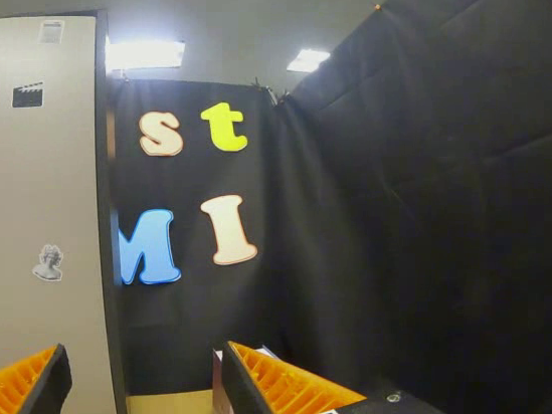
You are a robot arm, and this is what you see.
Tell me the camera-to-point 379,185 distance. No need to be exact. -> roughly 34 inches
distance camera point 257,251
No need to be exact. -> roughly 44 inches
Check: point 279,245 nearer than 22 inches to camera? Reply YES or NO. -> NO
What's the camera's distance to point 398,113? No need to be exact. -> roughly 31 inches
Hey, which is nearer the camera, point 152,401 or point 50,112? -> point 50,112
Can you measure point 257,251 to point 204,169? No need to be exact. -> roughly 15 inches
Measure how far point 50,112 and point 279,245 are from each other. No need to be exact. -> roughly 37 inches
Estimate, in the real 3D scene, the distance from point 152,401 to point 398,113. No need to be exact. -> roughly 41 inches
